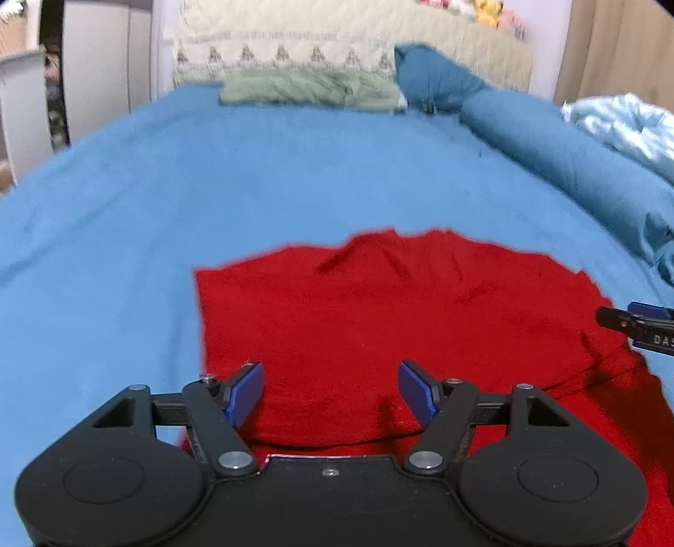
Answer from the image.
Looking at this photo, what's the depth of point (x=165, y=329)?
Approx. 202 millimetres
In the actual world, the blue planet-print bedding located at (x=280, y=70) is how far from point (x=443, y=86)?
I don't see the blue planet-print bedding anywhere in the frame.
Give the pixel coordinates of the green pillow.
(x=308, y=87)
